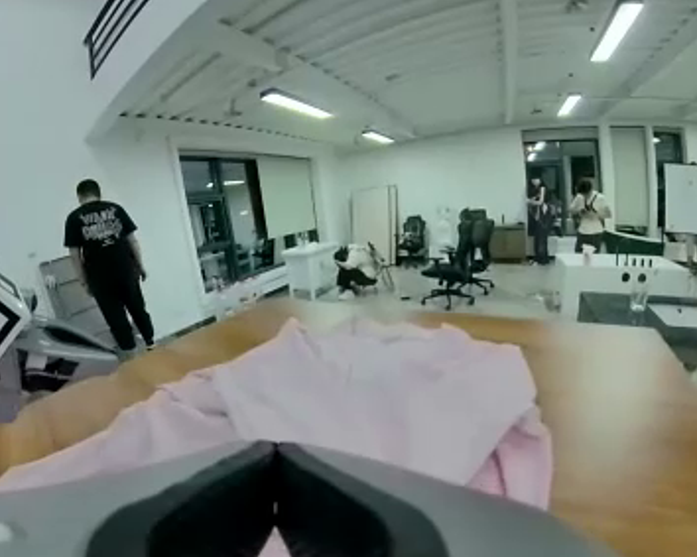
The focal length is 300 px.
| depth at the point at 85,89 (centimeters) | 222.6 |
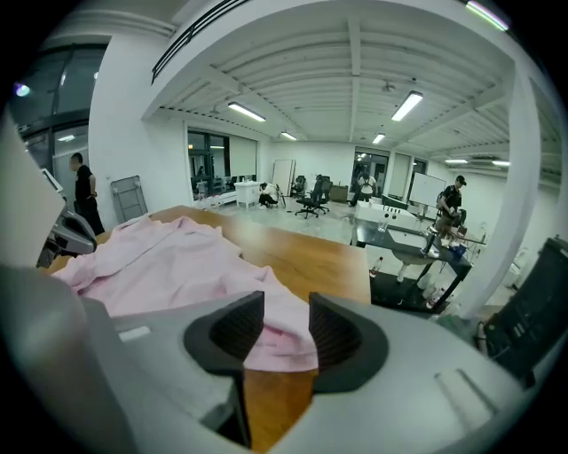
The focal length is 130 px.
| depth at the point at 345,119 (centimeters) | 297.1 |
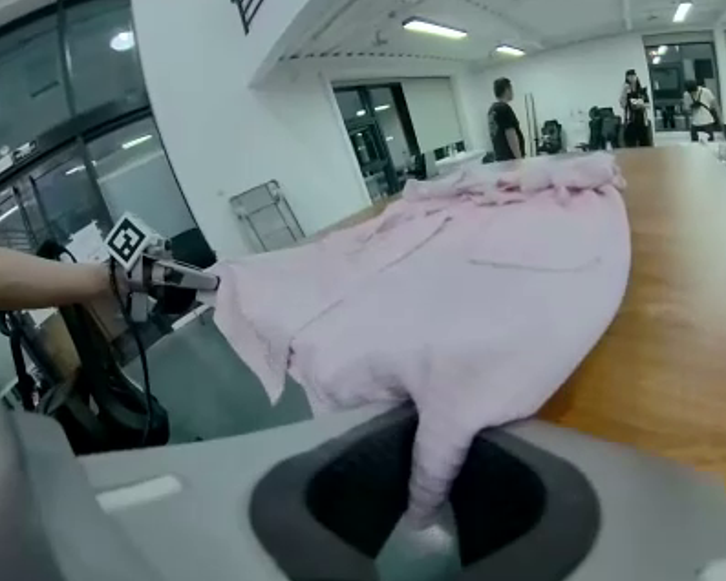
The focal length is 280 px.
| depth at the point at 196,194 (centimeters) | 305.3 |
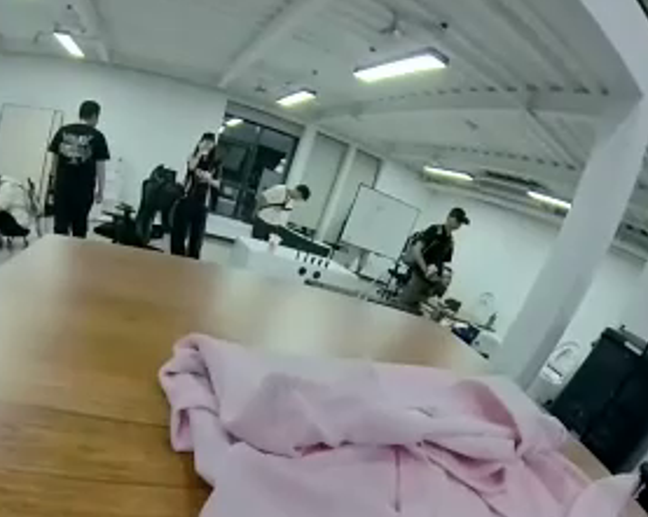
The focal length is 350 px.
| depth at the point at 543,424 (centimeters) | 43.2 |
